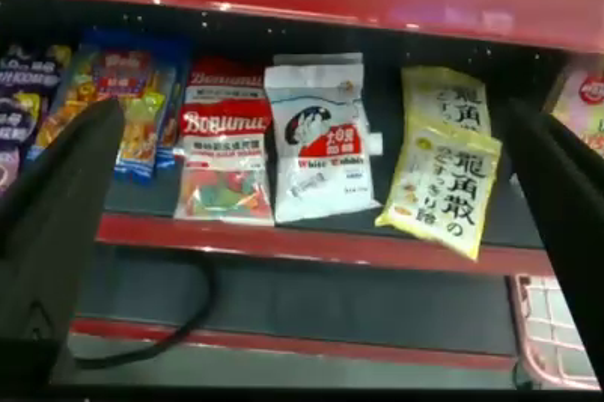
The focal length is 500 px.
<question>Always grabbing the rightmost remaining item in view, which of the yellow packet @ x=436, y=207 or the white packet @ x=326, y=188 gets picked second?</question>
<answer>the white packet</answer>
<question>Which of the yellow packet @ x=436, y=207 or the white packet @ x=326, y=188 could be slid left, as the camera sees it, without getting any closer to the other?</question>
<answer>the white packet</answer>
